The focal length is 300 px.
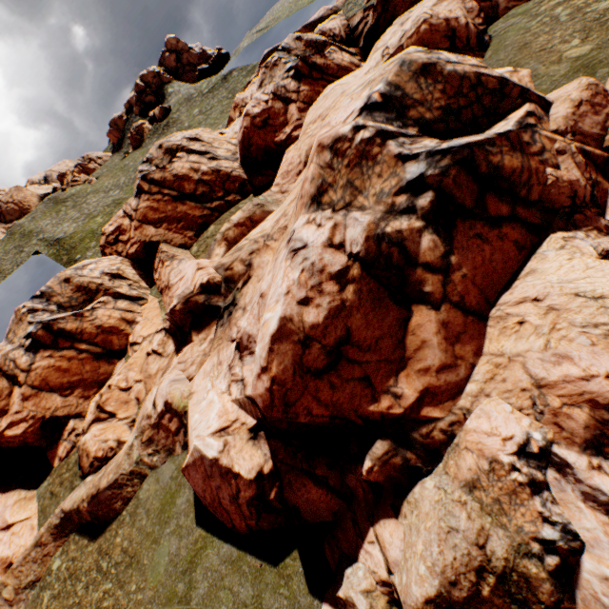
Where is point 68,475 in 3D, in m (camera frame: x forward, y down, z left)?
(18.98, 10.65, 14.68)

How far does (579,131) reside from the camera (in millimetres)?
10102

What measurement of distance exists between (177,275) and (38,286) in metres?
33.1

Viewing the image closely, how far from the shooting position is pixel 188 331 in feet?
60.6

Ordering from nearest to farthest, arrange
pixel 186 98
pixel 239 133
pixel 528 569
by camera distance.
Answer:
pixel 528 569 → pixel 239 133 → pixel 186 98

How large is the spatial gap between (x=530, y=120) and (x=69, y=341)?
29.0m

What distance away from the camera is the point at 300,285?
9070 millimetres

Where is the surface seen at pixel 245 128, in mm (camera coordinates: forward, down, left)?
(26266, -15144, 5048)

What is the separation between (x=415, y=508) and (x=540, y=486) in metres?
3.12

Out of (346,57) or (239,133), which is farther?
(346,57)

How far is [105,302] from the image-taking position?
80.2ft

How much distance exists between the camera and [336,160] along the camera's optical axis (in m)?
10.7

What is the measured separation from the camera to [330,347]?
8.87m

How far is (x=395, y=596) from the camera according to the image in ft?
25.1

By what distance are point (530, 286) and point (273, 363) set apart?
7027 millimetres

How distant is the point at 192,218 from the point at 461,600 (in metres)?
29.3

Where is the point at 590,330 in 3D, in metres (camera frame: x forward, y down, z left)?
(6.41, 0.55, -6.02)

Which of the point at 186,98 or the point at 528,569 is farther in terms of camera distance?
the point at 186,98

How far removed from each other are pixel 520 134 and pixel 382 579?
13.2 metres

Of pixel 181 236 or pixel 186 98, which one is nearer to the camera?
pixel 181 236

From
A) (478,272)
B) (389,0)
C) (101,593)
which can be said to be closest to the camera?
(478,272)

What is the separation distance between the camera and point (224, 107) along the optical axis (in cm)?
5025

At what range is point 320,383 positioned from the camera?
888 cm
